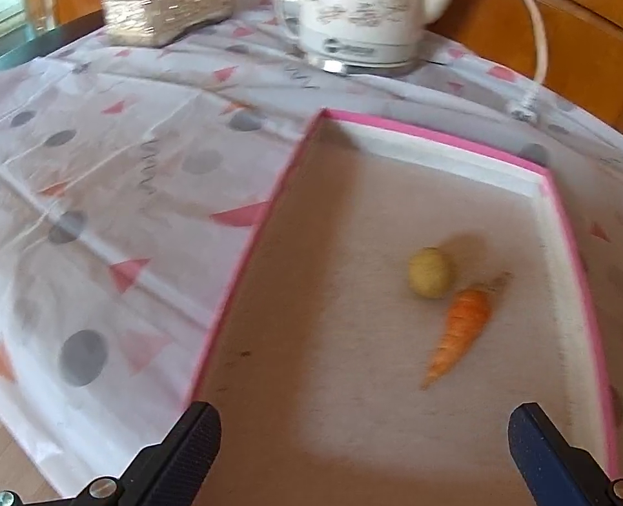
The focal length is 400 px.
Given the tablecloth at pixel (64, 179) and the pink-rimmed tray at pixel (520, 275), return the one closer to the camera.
The pink-rimmed tray.
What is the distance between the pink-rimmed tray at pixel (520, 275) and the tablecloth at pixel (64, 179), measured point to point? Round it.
Approx. 34 cm.
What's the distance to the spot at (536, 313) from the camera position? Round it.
Approx. 21 cm.
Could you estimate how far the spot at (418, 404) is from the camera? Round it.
Approx. 17 cm.
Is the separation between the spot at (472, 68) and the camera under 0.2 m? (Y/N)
N.
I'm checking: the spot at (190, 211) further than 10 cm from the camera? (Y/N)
Y.
